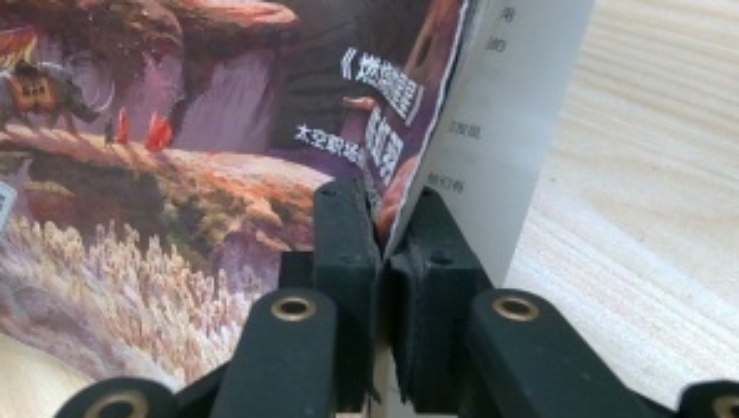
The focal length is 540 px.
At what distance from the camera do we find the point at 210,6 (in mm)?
110

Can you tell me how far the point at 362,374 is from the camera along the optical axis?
0.078m

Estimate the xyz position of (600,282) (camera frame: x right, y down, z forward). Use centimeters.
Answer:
(7.0, 2.2, 17.3)

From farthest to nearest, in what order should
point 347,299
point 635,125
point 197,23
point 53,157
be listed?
point 635,125
point 53,157
point 197,23
point 347,299

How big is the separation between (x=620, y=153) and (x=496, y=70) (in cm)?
11.0

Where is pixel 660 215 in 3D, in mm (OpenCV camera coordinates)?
(94, 2, 183)

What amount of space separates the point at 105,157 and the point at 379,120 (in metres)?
0.091

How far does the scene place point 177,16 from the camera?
0.114 meters

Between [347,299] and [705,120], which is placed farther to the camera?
[705,120]

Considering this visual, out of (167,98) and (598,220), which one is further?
(598,220)

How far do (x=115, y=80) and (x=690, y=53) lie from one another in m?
0.214

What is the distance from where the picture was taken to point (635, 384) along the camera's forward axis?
0.155 meters

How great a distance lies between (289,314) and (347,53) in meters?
0.056

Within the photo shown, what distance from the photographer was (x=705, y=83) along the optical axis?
21.3 centimetres

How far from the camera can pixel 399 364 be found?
0.276 feet

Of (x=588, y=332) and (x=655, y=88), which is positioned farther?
(x=655, y=88)

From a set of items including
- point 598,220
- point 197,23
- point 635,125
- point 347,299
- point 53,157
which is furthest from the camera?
point 635,125

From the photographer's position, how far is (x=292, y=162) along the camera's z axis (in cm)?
12.7

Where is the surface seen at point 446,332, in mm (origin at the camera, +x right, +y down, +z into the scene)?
(11, 17, 79)

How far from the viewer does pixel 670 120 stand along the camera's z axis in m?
0.205

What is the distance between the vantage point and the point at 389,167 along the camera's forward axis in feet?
0.319

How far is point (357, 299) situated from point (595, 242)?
0.419ft

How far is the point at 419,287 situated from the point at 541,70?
0.183 feet
